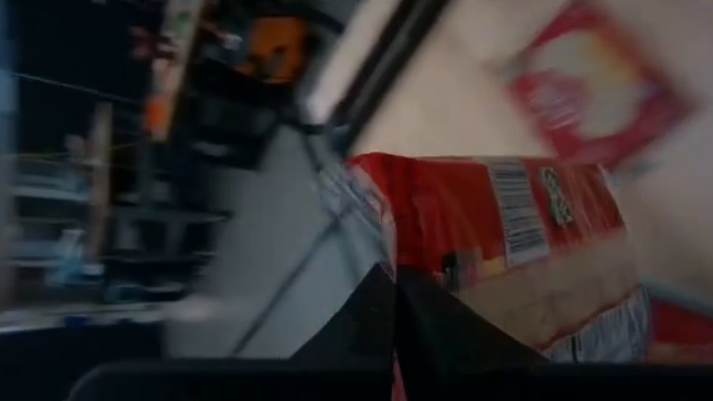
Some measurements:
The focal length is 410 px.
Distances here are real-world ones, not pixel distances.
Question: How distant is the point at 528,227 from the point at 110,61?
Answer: 448.3 centimetres

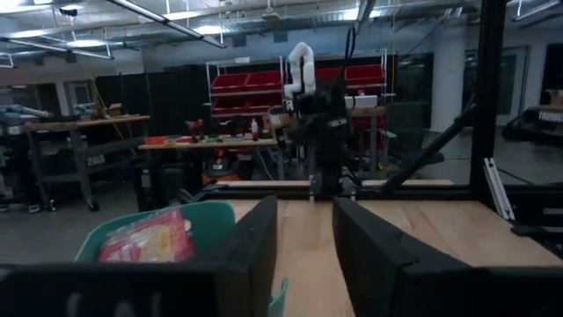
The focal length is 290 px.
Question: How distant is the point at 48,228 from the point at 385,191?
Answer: 354.4 centimetres

